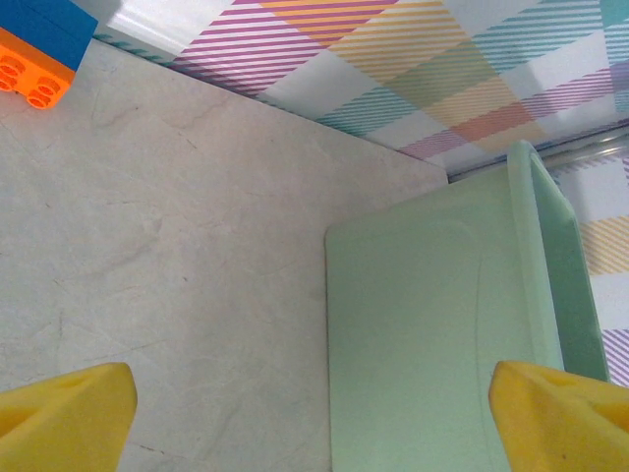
**Question:** Which side, right or left, should the arm veer to deliberately nudge the mint-green plastic bin at [457, 280]?
[A] left
[B] right
**Answer:** B

**Question:** From the camera's view, to sweep the orange block at [29, 73] away from the gripper, do you sweep to the right?
[A] no
[B] yes
**Answer:** A

